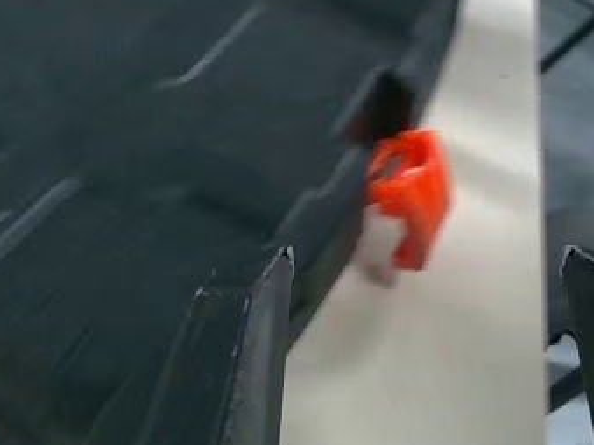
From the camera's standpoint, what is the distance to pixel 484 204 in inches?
10.34

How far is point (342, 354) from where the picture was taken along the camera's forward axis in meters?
0.211

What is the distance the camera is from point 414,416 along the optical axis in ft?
0.670

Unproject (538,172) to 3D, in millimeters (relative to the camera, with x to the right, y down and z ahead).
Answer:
(101, -21, 280)

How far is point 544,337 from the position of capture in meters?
0.231

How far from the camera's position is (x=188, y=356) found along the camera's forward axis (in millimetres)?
69

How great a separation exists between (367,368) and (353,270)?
0.035m

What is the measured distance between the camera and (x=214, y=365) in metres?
0.068

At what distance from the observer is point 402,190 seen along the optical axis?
193mm

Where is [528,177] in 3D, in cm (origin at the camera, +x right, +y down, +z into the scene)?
(9.5, -1.8, 27.6)

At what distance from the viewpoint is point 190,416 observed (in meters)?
0.063

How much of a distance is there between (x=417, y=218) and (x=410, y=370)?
0.159 feet

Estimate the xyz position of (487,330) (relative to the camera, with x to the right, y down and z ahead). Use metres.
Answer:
(0.065, 0.037, 0.228)

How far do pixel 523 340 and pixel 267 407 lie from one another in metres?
0.171

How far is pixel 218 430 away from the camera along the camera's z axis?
0.202ft
